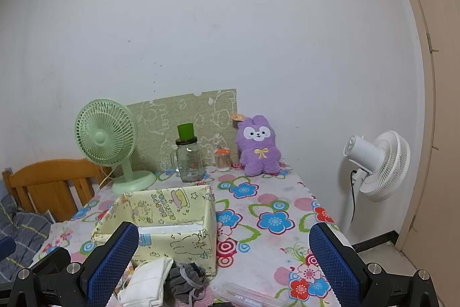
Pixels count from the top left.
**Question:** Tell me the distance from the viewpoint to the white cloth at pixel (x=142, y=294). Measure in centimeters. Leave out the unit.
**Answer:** 20.6

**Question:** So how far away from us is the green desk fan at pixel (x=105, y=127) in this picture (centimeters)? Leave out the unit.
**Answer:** 51.8

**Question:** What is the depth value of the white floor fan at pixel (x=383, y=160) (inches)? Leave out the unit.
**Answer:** 23.2

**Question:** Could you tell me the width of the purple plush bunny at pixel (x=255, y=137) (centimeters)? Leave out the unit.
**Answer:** 12.0

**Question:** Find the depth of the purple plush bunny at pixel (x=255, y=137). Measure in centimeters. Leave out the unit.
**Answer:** 66.5

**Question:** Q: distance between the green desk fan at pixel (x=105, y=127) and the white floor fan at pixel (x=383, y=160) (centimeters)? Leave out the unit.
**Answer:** 93.9

